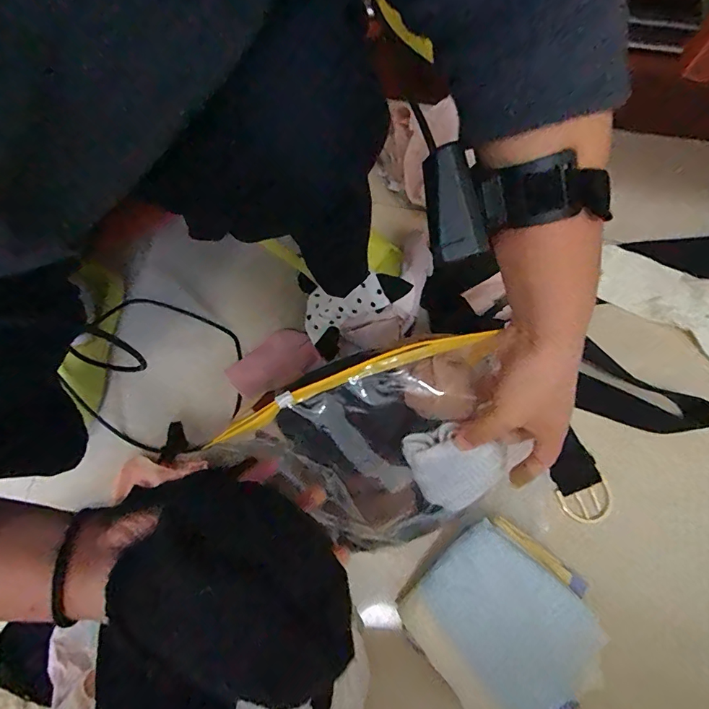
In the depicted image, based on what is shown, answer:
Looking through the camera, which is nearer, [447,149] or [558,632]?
[447,149]

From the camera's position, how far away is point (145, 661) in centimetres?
35.7

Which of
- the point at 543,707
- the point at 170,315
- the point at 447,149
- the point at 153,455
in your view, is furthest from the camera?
the point at 170,315

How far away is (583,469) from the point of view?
1.718ft

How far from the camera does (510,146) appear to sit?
0.837ft

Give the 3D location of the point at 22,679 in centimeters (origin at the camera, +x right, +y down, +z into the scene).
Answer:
(-33.1, 32.3, 43.6)

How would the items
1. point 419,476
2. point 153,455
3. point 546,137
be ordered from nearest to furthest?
point 546,137 < point 419,476 < point 153,455

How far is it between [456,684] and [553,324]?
1.256 feet

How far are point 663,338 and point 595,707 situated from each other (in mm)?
446

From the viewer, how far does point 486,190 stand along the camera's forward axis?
0.268 m

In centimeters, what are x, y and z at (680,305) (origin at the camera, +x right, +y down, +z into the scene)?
(40.8, -6.2, 56.4)

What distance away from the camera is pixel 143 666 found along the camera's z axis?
13.99 inches

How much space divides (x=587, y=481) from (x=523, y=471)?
0.216 m

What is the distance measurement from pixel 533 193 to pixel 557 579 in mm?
385

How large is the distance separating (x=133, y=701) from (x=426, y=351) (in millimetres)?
357

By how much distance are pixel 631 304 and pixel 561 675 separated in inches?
16.87

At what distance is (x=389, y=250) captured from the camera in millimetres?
579

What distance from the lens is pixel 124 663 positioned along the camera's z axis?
1.170ft

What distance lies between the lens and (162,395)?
55.3 cm

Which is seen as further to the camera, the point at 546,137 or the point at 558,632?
the point at 558,632

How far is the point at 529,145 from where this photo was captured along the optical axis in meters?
0.249

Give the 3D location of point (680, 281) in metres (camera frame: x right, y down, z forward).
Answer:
(0.412, -0.092, 0.569)

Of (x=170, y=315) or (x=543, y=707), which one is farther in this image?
(x=170, y=315)
